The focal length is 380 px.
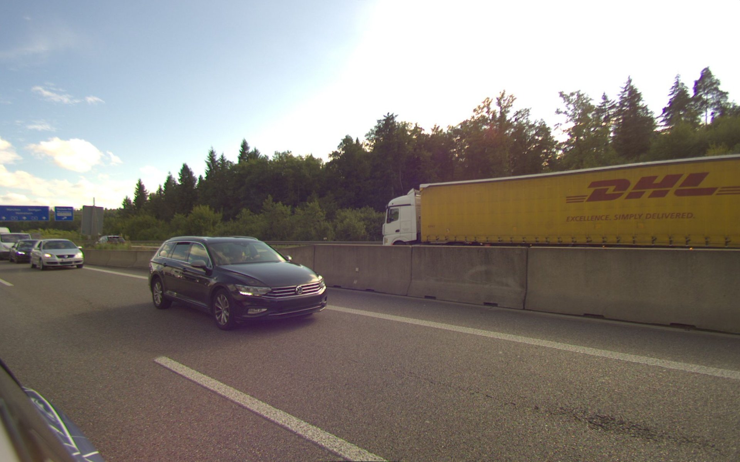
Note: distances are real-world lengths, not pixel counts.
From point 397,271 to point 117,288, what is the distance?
8495mm

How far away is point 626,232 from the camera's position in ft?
49.8

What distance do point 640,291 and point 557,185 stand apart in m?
11.6

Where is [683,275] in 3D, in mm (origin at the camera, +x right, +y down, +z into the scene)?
(4902, 688, 5907)

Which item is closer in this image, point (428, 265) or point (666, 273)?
point (666, 273)

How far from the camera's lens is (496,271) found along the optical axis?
25.6 feet

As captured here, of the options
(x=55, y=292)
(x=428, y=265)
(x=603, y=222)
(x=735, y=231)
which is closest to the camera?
(x=428, y=265)

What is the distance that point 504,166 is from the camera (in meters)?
70.6

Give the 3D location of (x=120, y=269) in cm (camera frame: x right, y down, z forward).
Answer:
(-1232, 196, 1947)

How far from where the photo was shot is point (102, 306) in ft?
28.2

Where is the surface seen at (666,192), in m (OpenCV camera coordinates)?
(11.29, -1.35, 14.36)

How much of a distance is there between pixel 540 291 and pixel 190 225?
63717mm

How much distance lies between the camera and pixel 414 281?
29.8ft

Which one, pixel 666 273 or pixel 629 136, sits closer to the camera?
pixel 666 273

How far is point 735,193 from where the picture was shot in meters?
13.2

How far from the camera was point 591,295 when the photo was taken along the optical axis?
6685 millimetres

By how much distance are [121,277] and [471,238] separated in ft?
51.2

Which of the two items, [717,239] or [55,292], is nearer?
[55,292]

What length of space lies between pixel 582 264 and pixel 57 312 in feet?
33.4

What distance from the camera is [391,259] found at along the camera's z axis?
31.4 ft

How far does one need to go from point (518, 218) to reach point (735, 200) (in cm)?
731

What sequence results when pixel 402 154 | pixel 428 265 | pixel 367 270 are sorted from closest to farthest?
1. pixel 428 265
2. pixel 367 270
3. pixel 402 154

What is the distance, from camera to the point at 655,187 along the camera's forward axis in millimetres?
14581
